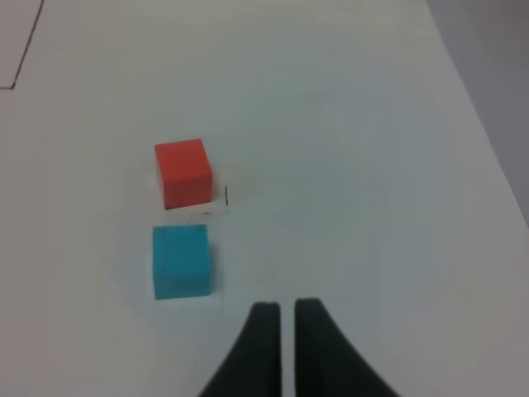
**Question:** Can you estimate how wide the blue cube at pixel x=180, y=248 actually is? Use millimetres. Reply in plain English.
**Answer:** To fit around the blue cube at pixel x=180, y=248, the fingers should spread 40 millimetres.

**Question:** Quick one: depth of the blue cube at pixel x=180, y=248? Use millimetres. Reply in plain English.
**Answer:** In camera coordinates, the blue cube at pixel x=180, y=248 has a depth of 364 millimetres.

